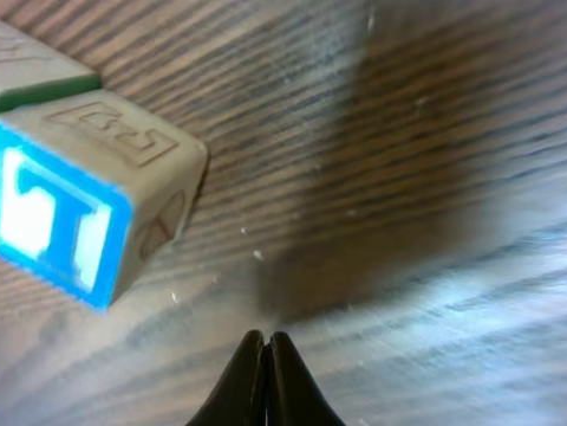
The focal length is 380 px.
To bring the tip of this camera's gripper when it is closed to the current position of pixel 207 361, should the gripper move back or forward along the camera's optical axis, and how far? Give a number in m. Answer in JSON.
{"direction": "forward", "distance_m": 0.025}

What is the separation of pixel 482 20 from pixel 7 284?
0.518 ft

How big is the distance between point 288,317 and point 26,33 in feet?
0.312

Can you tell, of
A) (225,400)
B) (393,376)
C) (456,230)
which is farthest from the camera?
(393,376)

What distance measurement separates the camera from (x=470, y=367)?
95mm

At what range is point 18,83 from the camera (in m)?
0.069

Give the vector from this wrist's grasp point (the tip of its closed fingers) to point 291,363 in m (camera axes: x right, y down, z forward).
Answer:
(0.006, -0.005, -0.021)

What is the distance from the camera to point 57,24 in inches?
3.29

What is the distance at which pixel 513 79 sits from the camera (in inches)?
2.64

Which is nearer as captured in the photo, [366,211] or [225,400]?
[225,400]

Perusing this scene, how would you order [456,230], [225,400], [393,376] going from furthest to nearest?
[393,376] > [456,230] > [225,400]

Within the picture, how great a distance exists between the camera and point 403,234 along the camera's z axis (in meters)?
0.085

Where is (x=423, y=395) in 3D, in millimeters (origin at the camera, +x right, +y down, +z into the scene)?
(37, 48, 103)

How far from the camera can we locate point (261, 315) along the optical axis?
10.5 cm

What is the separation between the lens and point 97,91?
0.281ft

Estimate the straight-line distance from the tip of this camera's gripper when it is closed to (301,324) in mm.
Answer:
13

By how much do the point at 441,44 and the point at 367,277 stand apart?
51 millimetres

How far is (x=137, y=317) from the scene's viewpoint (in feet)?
0.392

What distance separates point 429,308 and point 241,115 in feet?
0.201

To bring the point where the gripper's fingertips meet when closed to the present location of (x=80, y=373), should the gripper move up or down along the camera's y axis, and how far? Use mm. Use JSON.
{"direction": "down", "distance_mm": 27}

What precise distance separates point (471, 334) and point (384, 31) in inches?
2.73

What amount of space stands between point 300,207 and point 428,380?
5.7 centimetres

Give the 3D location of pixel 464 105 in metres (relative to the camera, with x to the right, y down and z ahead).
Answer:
(0.033, -0.019, 0.071)

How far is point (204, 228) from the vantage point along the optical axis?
0.098 meters

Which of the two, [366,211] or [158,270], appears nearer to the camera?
[366,211]

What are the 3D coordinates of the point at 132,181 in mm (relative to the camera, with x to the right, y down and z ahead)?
(-27, -6, 68)

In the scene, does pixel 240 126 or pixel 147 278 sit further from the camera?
pixel 147 278
